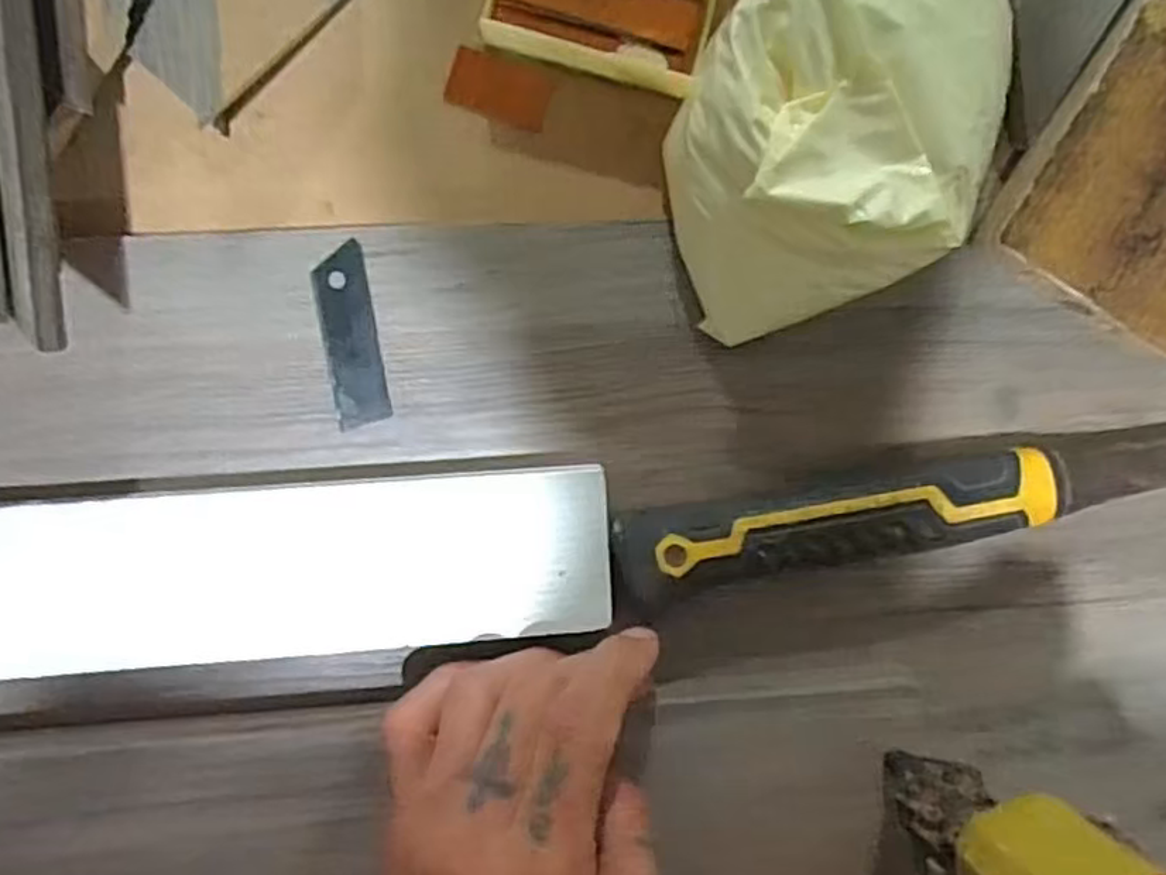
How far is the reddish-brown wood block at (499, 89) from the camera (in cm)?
27.6
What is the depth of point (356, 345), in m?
0.27
